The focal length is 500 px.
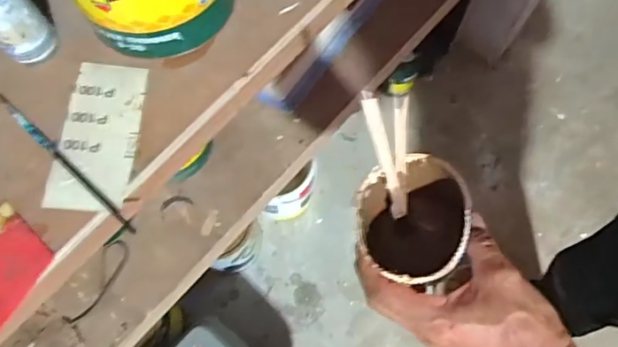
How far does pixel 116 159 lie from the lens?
0.483 meters

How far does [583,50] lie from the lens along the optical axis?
1366 mm

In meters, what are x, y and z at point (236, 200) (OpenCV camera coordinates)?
(-0.122, 0.046, 0.848)

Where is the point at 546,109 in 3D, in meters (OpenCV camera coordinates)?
(0.627, -0.169, 1.321)

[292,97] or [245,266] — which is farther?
[245,266]

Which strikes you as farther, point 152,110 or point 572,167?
point 572,167

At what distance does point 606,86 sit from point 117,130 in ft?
4.333

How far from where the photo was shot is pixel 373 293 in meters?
0.378

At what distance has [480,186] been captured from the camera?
4.157 ft

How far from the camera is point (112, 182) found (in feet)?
1.558

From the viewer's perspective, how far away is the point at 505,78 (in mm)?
1339

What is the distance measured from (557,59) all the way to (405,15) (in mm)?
595

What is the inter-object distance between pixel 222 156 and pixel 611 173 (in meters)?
1.016

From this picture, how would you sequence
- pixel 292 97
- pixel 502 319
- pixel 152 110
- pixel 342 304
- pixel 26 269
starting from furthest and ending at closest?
pixel 342 304
pixel 292 97
pixel 152 110
pixel 26 269
pixel 502 319

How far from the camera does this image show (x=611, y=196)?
1.262 meters

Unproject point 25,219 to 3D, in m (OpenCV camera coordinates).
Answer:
(-0.263, 0.042, 0.467)

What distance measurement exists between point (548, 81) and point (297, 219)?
0.764m

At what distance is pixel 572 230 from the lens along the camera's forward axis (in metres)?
1.216

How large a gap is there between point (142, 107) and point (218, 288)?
2.428ft

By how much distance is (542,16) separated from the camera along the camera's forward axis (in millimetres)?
1383

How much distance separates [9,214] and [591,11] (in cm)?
150.5

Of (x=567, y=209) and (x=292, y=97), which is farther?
(x=567, y=209)

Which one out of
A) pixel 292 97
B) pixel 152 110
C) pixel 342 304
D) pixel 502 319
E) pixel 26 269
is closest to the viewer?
pixel 502 319
